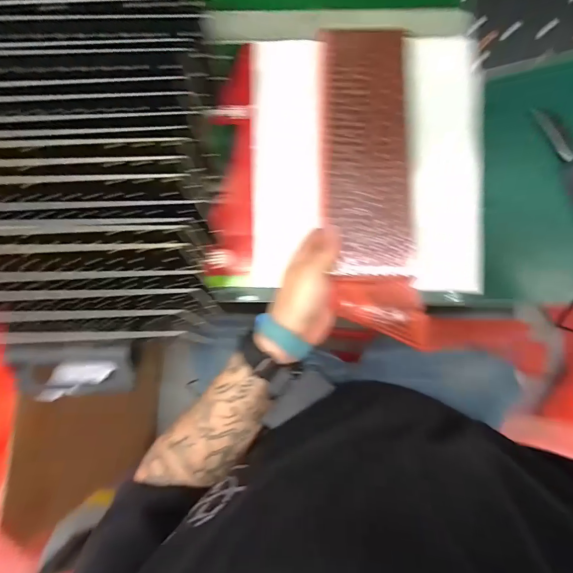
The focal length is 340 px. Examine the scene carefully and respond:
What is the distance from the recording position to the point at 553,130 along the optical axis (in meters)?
0.386

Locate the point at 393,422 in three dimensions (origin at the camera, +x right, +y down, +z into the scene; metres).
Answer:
(0.104, 0.133, 0.324)

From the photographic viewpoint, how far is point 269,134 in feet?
1.349

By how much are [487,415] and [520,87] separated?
1.518ft

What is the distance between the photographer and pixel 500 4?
22.1 cm

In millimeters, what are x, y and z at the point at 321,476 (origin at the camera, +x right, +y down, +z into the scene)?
(26, 138, 242)

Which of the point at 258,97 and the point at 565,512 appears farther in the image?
the point at 258,97

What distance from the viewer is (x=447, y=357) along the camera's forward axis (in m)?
0.529

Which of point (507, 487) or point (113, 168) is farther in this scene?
point (113, 168)

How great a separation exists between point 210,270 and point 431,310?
14.60 inches

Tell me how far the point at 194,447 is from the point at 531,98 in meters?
0.607

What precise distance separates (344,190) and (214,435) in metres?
0.279

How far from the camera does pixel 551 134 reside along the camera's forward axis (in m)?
0.387

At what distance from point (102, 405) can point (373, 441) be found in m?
0.675

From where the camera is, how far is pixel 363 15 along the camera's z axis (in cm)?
38.7

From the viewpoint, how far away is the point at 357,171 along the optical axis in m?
0.360

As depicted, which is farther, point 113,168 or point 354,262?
point 354,262

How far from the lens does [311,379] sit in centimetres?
31.0

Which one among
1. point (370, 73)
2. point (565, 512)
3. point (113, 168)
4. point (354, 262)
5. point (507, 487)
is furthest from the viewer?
point (370, 73)

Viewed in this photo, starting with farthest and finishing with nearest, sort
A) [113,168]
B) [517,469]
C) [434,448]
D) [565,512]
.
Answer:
[113,168], [434,448], [517,469], [565,512]

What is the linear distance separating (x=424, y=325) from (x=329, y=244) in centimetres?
12.2

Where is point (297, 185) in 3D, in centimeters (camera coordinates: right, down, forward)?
(1.4, -11.9, 41.2)

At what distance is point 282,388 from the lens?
0.313 m
